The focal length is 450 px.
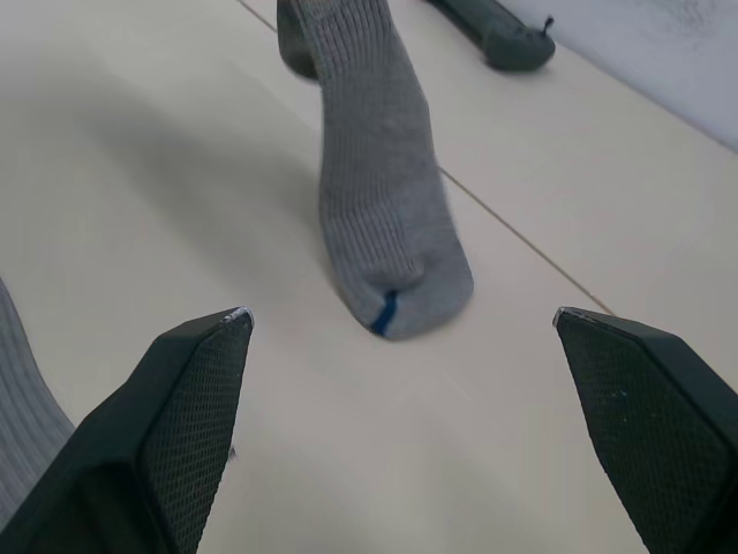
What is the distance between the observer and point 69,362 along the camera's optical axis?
6.72 inches

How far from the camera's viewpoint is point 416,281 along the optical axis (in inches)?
9.01

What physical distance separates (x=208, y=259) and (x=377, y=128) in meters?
0.101

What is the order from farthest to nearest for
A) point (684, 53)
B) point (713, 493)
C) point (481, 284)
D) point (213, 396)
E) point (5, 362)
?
point (684, 53) > point (481, 284) > point (5, 362) > point (213, 396) > point (713, 493)

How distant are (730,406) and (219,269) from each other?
0.643ft

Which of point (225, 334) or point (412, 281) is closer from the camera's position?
point (225, 334)

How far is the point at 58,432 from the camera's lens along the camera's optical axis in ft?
0.500

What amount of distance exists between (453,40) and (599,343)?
0.483 m

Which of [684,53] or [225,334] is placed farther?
[684,53]

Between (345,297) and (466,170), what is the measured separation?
15.9cm

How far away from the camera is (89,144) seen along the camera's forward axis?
24.4 cm

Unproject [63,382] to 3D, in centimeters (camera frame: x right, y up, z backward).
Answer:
(-11.3, -4.1, -16.6)

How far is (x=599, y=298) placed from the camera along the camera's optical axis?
0.277 metres

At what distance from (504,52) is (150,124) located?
1.162 feet

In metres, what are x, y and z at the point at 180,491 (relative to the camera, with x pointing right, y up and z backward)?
(-0.027, -0.032, -0.065)

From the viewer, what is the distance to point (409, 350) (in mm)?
212

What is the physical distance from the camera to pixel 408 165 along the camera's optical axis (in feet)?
0.703

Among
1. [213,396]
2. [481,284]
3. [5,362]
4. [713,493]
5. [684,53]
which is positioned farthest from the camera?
[684,53]

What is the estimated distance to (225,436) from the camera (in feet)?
0.280

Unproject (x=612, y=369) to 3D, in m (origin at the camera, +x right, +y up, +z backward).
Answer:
(0.044, -0.017, -0.080)

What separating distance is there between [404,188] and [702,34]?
0.488 metres

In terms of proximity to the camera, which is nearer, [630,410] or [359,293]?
[630,410]

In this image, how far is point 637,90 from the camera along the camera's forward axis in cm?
54.6
